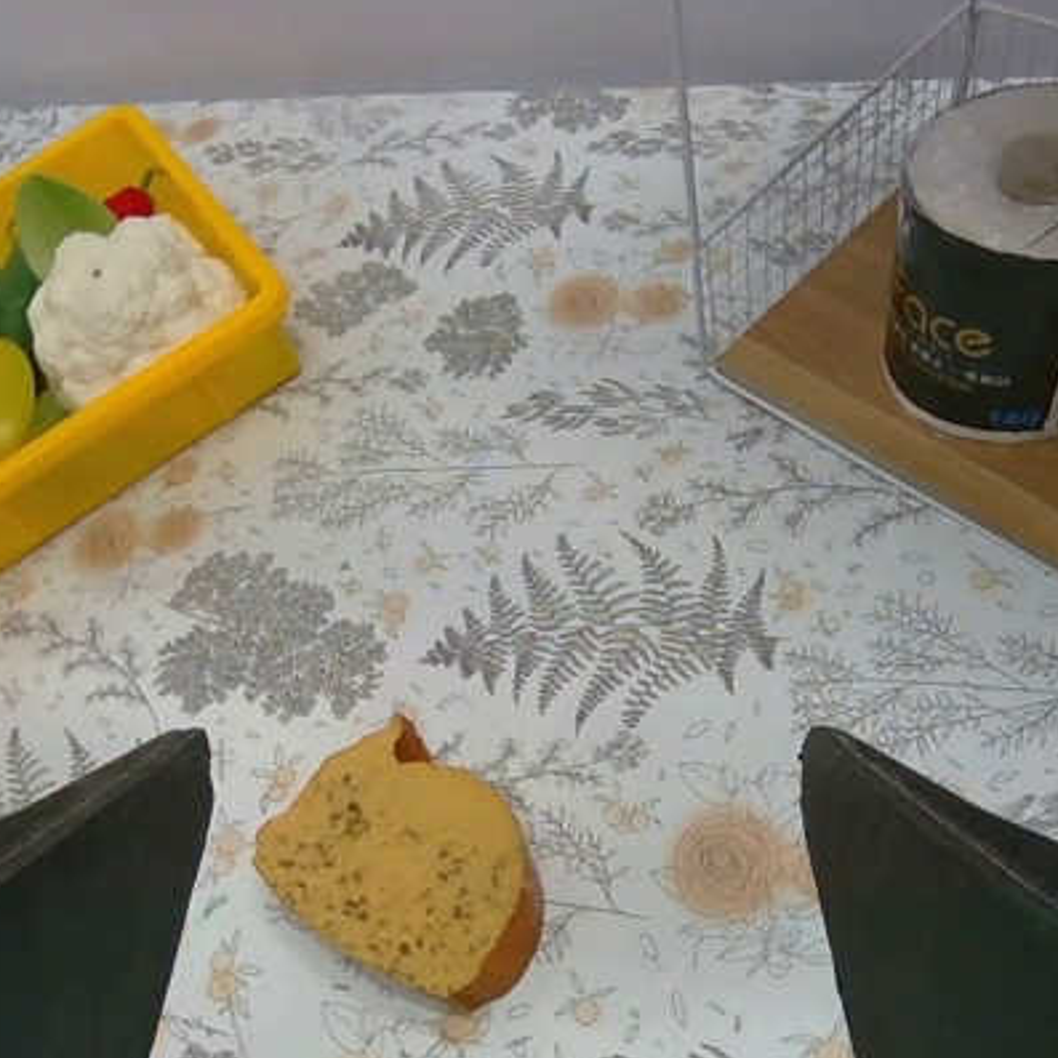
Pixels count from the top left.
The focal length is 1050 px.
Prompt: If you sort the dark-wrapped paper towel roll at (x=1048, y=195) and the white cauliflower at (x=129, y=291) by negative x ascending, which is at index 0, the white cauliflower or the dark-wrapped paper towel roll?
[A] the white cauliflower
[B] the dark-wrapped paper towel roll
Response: B

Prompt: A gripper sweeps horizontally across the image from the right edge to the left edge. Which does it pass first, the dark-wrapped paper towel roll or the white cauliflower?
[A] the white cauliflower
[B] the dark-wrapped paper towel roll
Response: B

